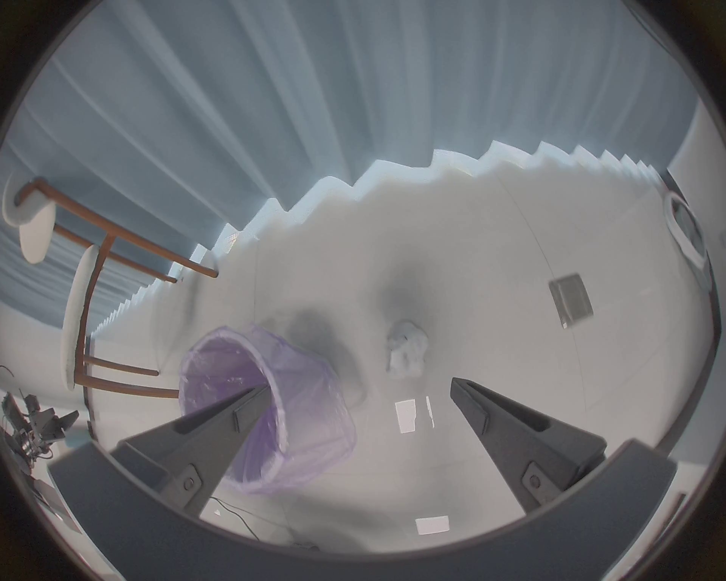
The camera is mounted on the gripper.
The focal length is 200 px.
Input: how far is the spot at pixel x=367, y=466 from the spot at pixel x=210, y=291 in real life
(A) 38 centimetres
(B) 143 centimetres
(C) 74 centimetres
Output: (C) 74 centimetres
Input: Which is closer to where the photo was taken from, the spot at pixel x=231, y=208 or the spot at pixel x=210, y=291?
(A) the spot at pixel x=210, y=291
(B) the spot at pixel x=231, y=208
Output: (B) the spot at pixel x=231, y=208
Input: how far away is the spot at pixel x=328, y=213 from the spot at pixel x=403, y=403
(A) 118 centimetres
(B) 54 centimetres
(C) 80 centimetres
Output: (B) 54 centimetres
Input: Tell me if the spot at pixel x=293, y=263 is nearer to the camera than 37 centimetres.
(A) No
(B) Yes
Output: (A) No
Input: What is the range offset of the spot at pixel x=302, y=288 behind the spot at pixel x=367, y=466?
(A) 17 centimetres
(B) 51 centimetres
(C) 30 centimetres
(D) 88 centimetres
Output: (A) 17 centimetres
